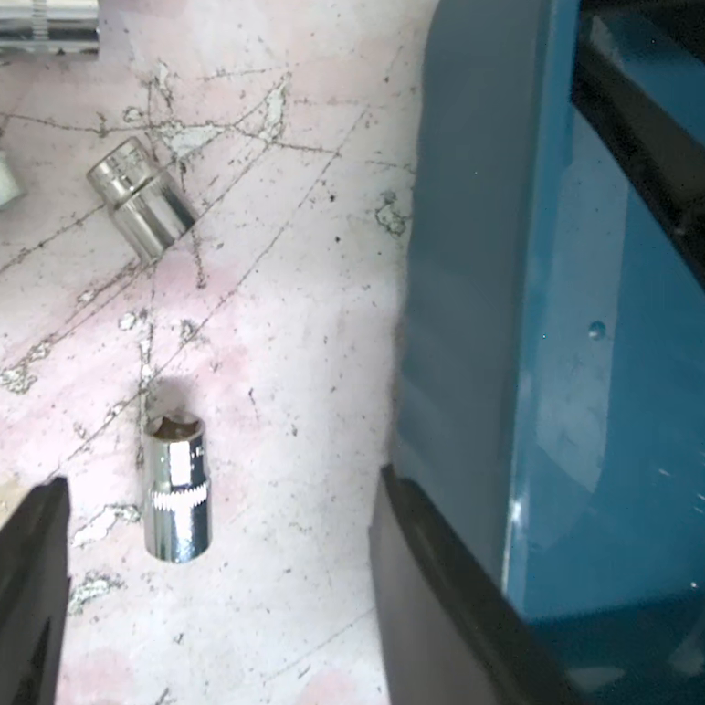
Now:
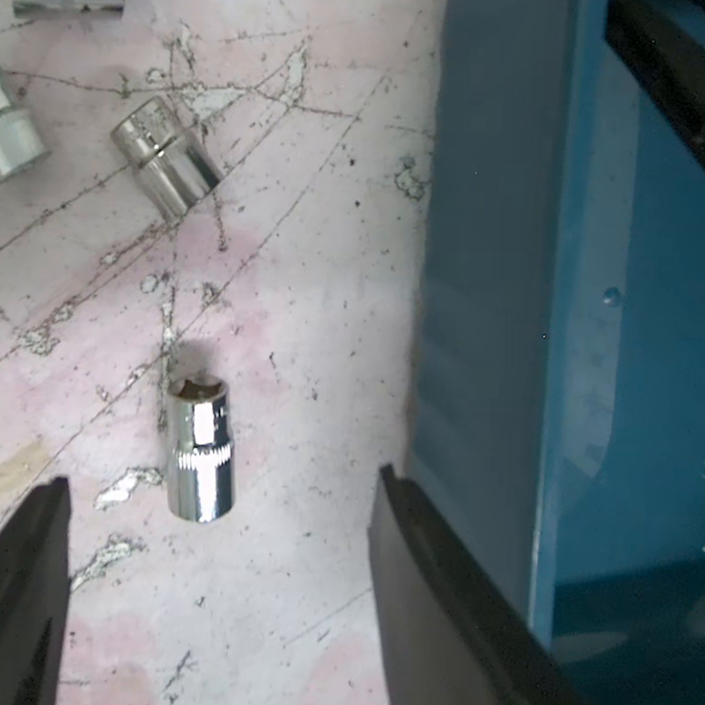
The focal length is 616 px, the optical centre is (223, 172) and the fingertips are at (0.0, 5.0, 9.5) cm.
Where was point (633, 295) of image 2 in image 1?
[622, 328]
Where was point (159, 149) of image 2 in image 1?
[135, 190]
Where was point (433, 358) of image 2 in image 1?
[410, 394]
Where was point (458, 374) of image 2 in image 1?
[432, 412]
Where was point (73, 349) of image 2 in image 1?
[50, 387]
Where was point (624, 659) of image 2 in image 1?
[608, 696]
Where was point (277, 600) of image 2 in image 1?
[256, 637]
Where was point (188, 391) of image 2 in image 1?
[165, 429]
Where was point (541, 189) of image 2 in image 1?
[510, 240]
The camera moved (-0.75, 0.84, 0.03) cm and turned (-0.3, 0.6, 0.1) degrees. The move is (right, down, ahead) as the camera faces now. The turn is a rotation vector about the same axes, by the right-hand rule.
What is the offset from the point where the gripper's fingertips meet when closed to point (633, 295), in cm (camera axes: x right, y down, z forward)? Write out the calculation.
Match in image 1: (622, 328)
Lens distortion: small, but non-square pixels can throw off triangulation
Estimated depth ≈ 20.1 cm
Right of the camera ≈ 13.4 cm
Down from the camera ≈ 3.8 cm
Offset = (right, down, depth) - fingertips = (13.4, 3.8, 20.1) - (0.0, 5.0, 9.5) = (13.4, -1.2, 10.6) cm
Between the fingers? no
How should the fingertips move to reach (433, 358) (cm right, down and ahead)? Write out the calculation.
Match in image 1: (410, 394)
Lens distortion: small
Corrected for the turn = (410, 394) rotated by (0.3, -0.6, -0.1) degrees = (403, 389)
Disparity in y = 389 - 358 = 31 px
Pixels from centre = 389 - 172 = 217 px
Depth = (focal length · move down - pixels from centre · move ahead) / disparity = (616 · 0.84 - 217 · 0.03) / 31 = (517.44 - 6.51) / 31 = 510.93 / 31 = 16.5 cm
Right of the camera ≈ 5.6 cm
Down from the camera ≈ 4.7 cm
Offset = (right, down, depth) - fingertips = (5.6, 4.7, 16.5) - (0.0, 5.0, 9.5) = (5.6, -0.3, 7.0) cm
Between the fingers? no
